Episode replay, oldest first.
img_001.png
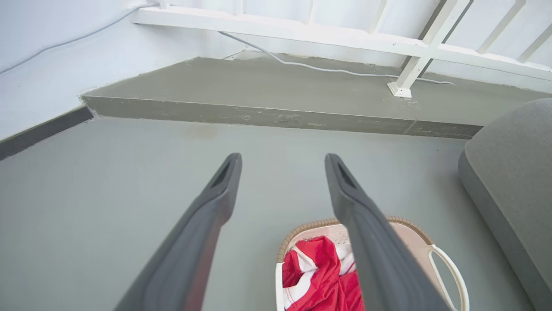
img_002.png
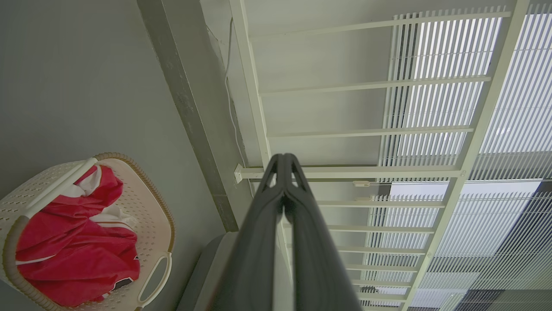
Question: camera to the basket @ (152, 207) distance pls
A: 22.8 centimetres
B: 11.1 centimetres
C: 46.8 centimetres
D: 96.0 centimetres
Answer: C

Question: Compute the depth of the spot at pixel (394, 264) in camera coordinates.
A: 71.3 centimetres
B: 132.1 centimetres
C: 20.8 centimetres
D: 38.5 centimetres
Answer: B

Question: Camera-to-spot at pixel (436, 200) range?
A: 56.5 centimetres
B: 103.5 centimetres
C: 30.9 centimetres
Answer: B

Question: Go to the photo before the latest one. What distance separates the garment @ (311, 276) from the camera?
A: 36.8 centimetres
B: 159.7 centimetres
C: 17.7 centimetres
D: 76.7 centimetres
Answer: A

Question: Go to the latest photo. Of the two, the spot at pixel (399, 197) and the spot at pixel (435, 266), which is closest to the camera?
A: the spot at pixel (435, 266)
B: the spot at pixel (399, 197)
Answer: B

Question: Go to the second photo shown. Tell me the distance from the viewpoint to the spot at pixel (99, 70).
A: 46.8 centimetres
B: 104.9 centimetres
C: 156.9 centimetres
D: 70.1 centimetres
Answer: A

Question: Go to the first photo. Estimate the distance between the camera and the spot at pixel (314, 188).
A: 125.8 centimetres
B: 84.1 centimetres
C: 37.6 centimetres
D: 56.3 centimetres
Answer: D

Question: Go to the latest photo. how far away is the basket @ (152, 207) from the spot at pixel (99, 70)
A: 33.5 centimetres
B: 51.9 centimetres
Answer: A

